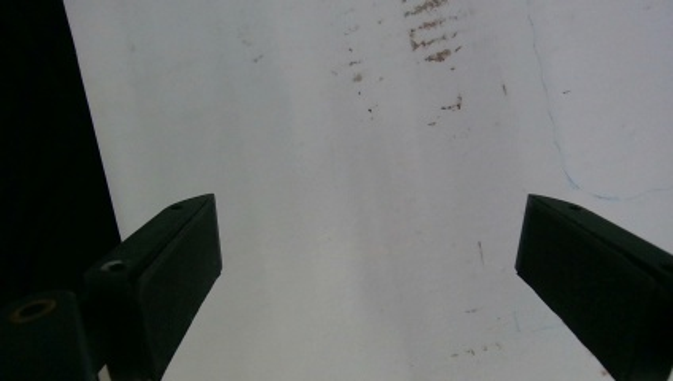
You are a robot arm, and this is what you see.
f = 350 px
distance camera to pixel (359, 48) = 0.226 m
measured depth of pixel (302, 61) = 0.228 m
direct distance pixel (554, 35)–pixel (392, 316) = 0.210 m
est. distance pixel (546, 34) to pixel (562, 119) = 0.056 m
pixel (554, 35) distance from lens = 0.219 m
